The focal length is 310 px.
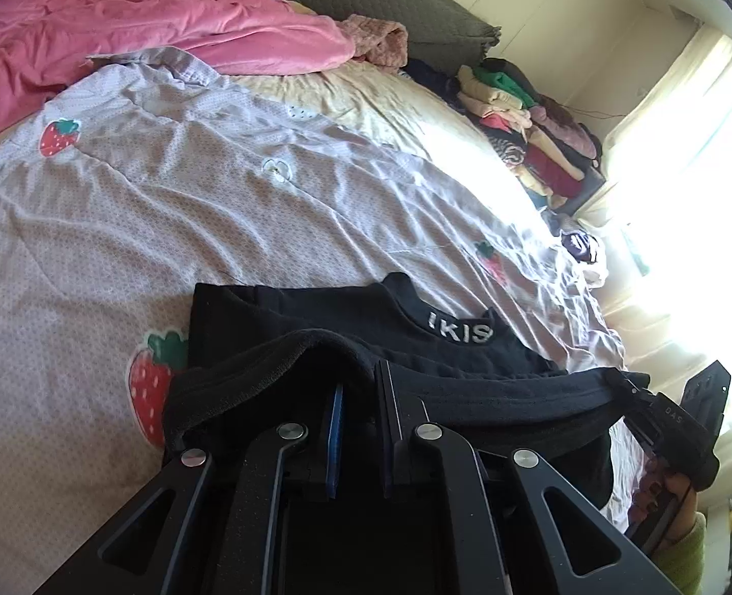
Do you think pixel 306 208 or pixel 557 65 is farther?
pixel 557 65

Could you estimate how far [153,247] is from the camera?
0.605 feet

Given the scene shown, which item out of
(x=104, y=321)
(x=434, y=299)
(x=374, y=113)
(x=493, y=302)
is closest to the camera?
(x=104, y=321)

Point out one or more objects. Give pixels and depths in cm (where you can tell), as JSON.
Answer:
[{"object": "black garment", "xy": [306, 322]}, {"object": "pink quilt", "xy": [154, 27]}, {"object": "lilac strawberry-print bedspread", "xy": [205, 216], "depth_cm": 22.0}]

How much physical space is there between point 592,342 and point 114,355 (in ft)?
2.15

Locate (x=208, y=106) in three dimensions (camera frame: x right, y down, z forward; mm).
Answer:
(-197, -242, 305)

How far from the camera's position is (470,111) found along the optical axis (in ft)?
4.58

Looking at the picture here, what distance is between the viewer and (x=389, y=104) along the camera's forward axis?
0.77m

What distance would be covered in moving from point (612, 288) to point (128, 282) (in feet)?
6.82

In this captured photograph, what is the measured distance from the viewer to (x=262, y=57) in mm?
480

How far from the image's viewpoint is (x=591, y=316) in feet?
1.88

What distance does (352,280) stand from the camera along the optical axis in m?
0.26

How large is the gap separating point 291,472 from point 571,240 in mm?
1728

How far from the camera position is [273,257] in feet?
0.76

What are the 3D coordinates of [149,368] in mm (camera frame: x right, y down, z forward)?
(-123, 41, 145)

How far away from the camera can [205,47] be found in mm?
378

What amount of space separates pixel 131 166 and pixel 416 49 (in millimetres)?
1777

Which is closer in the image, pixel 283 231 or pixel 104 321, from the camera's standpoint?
pixel 104 321
